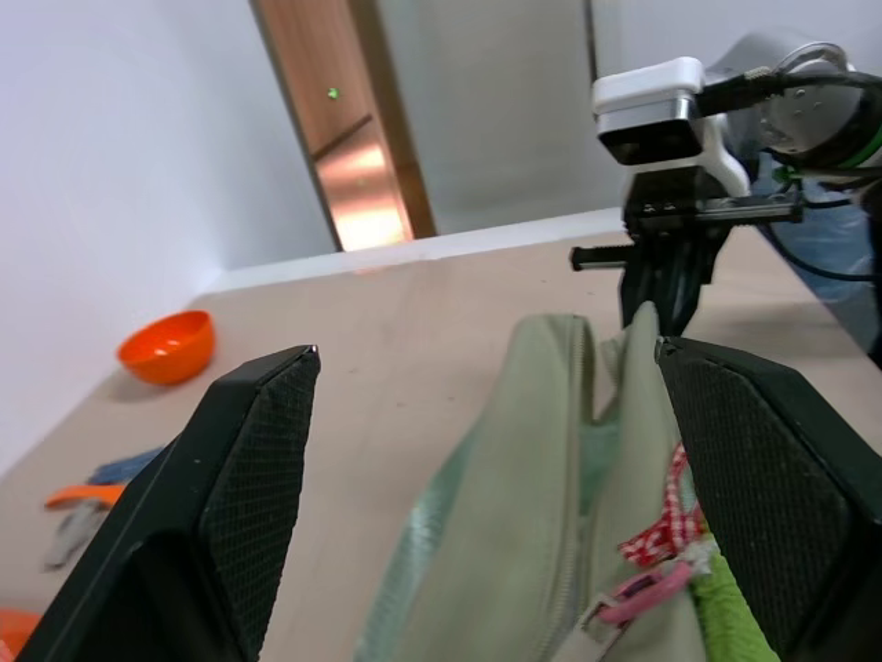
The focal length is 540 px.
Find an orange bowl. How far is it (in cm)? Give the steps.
Location: (172, 359)
Edges: (128, 369), (212, 332)
Apparent size = sqrt((212 - 128)^2 + (369 - 332)^2) = 92 px
Real size: about 9.5 cm
Depth = focal length * real size / apparent size = 540 * 9.5 / 92 = 55.8 cm
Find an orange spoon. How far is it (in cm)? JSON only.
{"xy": [93, 490], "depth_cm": 45.1}
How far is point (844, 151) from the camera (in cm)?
32.1
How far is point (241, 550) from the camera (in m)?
0.065
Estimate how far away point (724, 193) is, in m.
0.283
